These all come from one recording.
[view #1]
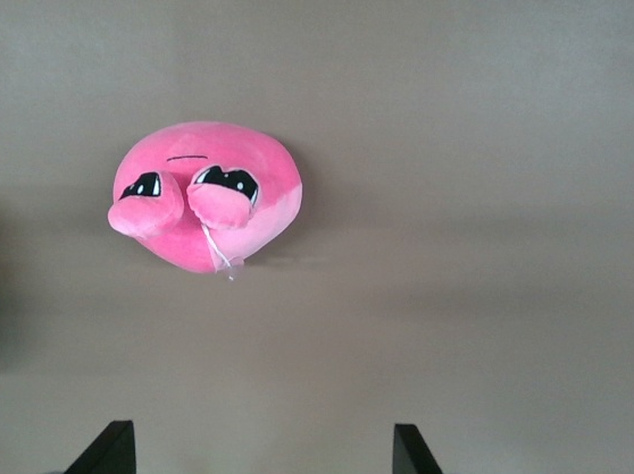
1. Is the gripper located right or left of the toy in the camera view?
Right.
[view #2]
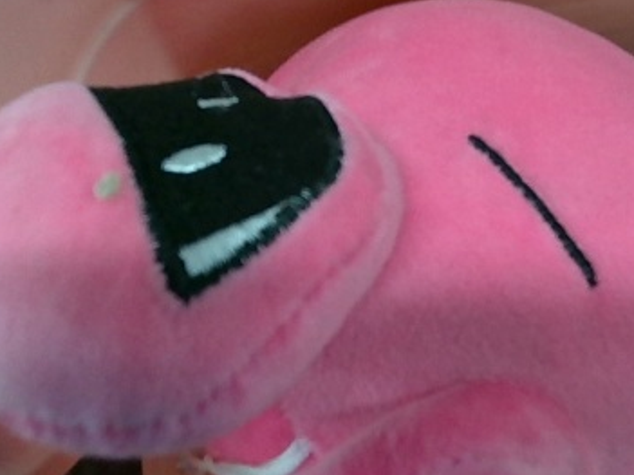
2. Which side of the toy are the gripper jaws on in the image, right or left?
Left.
